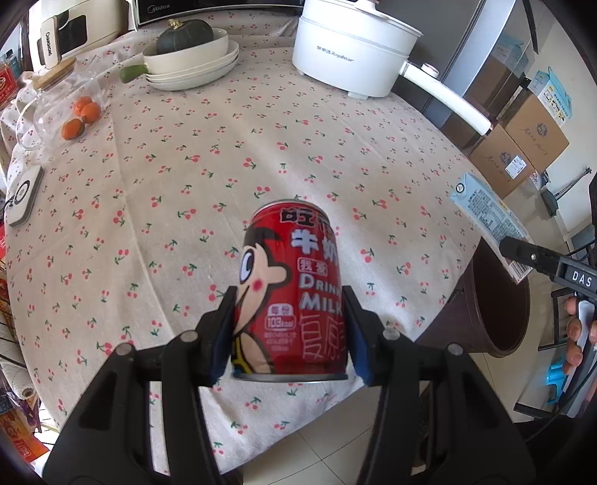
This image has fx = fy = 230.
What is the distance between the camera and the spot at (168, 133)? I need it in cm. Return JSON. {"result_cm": 24.3}
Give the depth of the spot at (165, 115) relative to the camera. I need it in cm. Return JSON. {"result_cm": 26.1}
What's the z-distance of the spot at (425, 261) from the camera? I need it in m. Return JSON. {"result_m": 0.206}
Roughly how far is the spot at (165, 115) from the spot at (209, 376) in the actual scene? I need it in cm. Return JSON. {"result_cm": 33.1}
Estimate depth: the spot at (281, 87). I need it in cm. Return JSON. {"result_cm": 32.3}
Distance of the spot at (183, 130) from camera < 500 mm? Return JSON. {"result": true}
